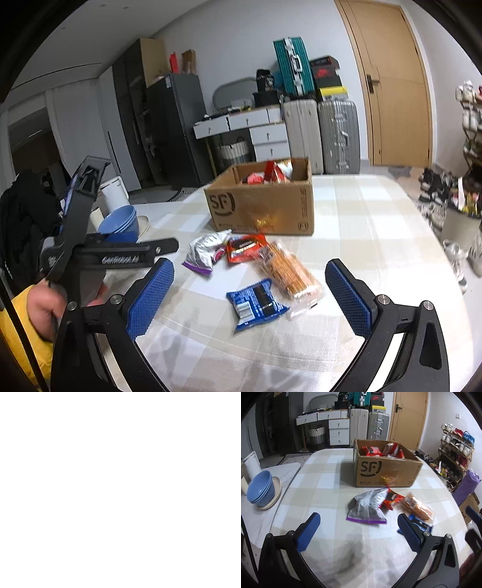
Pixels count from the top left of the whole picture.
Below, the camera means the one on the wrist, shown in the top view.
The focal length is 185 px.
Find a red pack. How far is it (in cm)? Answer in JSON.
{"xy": [245, 249], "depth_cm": 30.4}
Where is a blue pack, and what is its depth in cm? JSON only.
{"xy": [256, 302], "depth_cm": 20.2}
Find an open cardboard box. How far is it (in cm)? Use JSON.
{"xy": [265, 208], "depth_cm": 33.3}
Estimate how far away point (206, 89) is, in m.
2.061
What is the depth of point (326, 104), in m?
1.327
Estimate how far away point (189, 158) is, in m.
2.095
